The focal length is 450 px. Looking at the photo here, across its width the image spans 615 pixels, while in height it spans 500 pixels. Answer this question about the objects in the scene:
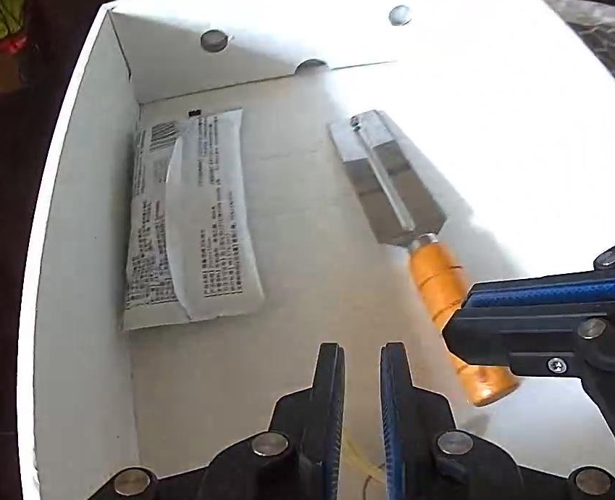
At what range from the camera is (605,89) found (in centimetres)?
20.5

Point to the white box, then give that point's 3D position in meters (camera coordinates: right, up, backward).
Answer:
(74, 184), at (-0.121, 0.033, -0.207)

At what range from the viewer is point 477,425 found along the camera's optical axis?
21.6 centimetres

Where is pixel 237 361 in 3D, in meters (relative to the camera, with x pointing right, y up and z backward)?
(-0.039, -0.061, -0.239)

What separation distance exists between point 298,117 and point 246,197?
82mm

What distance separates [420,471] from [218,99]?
0.329 metres

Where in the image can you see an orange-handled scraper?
(421, 249)

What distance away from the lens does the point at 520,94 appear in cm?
30.0

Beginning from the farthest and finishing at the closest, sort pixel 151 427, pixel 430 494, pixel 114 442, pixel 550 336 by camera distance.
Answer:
1. pixel 151 427
2. pixel 114 442
3. pixel 550 336
4. pixel 430 494

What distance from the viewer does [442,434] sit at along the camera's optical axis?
0.079 meters

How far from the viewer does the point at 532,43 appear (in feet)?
0.861

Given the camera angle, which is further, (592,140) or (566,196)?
(566,196)

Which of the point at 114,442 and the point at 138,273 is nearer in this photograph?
the point at 114,442

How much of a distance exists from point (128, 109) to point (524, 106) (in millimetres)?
303

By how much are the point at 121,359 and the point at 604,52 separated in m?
0.560

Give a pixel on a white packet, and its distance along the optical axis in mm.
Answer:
(193, 220), 257 mm

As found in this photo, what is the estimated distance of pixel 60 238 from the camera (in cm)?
18.6

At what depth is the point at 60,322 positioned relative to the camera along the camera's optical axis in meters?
0.171

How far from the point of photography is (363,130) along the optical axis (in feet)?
1.049

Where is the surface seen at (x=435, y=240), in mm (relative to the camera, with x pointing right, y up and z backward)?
(75, 5, -253)
